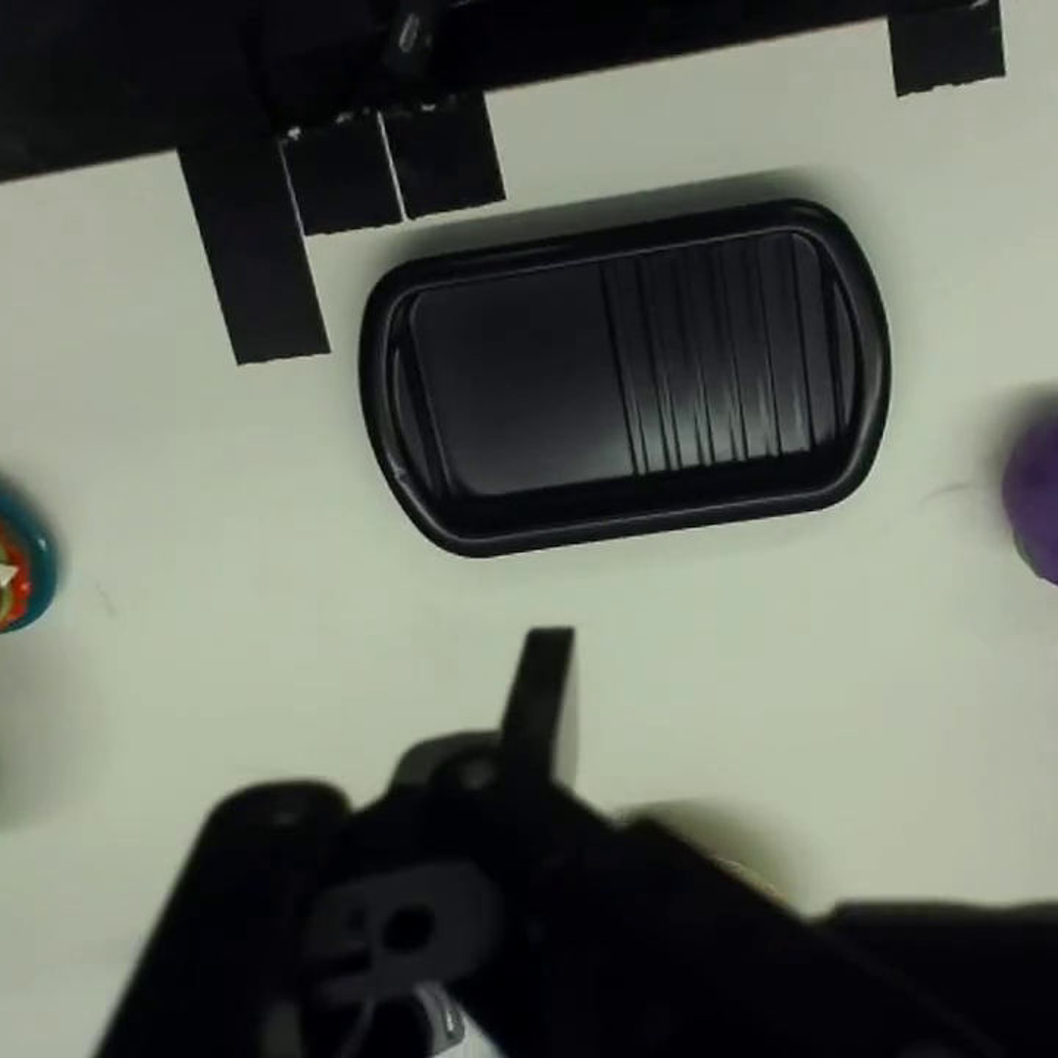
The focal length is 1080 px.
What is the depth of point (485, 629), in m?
0.615
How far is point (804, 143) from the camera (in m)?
0.513
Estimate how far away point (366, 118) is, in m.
0.514
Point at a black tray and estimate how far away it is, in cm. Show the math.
Pixel: (623, 376)
Edge pixels: (368, 421), (887, 341)
Span in pixels = sqrt((887 - 368)^2 + (421 - 341)^2) = 525 px
True span ≈ 26.4 cm
Distance = focal length * true span / span in pixels = 1080 * 26.4 / 525 = 54.3 cm
